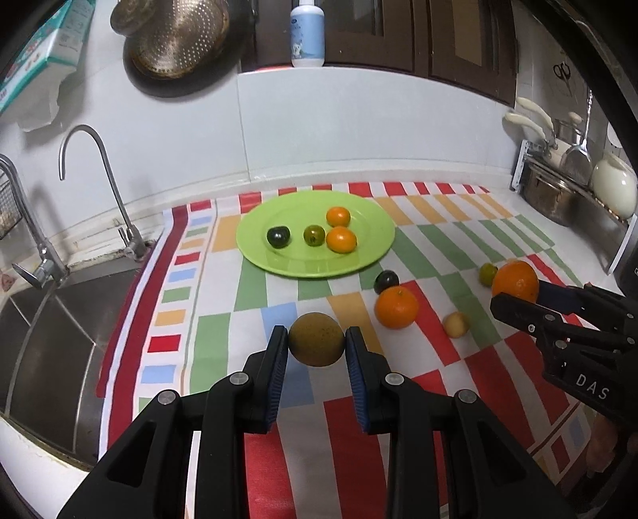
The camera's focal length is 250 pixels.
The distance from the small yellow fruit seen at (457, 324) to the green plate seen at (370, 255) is 12.7 centimetres.
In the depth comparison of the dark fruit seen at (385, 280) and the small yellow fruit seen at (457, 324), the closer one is the small yellow fruit.
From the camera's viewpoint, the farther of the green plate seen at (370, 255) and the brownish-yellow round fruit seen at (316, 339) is the green plate.
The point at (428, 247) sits 31.6 centimetres from the camera.
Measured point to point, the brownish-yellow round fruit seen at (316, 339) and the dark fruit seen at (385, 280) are 15.4 centimetres apart.
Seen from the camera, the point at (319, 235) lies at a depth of 30.5 centimetres.
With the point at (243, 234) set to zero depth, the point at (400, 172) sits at 13.0 centimetres.
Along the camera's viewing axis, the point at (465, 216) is 38.6 centimetres out.
